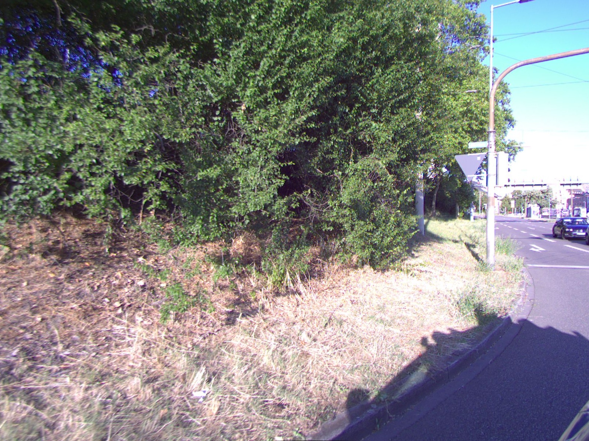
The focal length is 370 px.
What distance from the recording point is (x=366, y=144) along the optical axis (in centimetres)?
628

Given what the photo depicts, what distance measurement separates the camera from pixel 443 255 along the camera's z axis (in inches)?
418

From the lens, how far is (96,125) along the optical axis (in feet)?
10.2

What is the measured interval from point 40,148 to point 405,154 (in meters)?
5.48

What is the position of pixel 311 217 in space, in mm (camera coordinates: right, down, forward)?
(294, -50, 6170)

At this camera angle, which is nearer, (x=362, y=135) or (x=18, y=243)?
(x=18, y=243)

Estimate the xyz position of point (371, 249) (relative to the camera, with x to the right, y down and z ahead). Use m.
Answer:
(1.19, 0.43, 5.51)

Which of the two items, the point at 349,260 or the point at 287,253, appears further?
the point at 349,260

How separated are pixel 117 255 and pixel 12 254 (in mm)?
1036

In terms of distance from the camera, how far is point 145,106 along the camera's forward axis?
3274 millimetres

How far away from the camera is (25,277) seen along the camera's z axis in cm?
399

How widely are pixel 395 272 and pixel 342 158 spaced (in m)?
2.43

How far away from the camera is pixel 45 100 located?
3.62 meters

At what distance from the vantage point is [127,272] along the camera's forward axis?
4431mm

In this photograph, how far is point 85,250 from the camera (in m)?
4.65

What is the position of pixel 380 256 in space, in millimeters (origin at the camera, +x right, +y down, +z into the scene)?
(1616, 653, 6763)

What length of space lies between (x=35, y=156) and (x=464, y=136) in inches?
1244

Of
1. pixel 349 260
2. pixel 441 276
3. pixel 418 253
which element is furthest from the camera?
pixel 418 253

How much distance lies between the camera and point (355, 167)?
18.5 ft

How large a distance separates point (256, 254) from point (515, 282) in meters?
5.73

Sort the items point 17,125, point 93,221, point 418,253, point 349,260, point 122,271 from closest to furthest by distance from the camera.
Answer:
point 17,125
point 122,271
point 93,221
point 349,260
point 418,253

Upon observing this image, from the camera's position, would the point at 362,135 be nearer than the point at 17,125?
No

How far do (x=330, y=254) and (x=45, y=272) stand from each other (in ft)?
12.7
